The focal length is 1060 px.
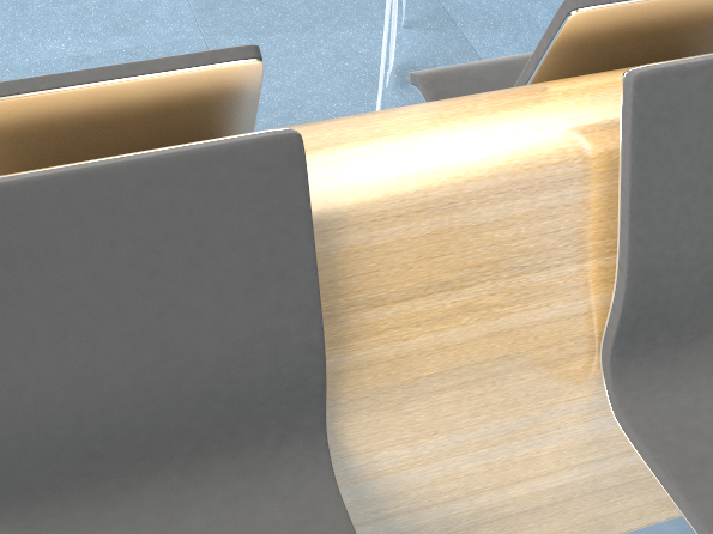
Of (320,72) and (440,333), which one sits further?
(320,72)

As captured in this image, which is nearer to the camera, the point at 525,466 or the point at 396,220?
the point at 396,220

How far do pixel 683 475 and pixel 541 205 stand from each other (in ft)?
1.51

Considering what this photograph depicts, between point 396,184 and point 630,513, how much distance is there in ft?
2.69

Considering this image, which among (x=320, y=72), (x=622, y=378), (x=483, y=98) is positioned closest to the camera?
(x=483, y=98)

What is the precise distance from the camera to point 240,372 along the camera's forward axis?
1.44 m

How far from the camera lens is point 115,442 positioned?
4.71 feet

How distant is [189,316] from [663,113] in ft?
2.35

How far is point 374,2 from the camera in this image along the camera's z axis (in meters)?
3.21

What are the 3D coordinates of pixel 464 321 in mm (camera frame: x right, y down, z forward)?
(163, 82, 1614)

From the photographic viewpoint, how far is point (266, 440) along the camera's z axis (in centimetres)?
154

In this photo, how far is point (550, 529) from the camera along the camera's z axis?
73.2 inches

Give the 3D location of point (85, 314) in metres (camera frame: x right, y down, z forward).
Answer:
(-0.34, 0.06, 1.33)

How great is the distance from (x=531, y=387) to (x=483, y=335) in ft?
0.47

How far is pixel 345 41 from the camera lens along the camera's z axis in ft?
10.0

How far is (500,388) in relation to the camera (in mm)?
1691

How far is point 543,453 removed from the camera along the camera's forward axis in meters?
1.78

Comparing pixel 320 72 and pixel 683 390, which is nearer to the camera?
pixel 683 390

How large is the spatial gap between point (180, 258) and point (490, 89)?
3.60 feet

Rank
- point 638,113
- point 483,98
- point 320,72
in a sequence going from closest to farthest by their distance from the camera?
1. point 638,113
2. point 483,98
3. point 320,72

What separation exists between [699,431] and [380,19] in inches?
72.4

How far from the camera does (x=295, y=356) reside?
1.46 meters

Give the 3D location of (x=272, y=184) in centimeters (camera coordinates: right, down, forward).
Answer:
(-11, -10, 135)
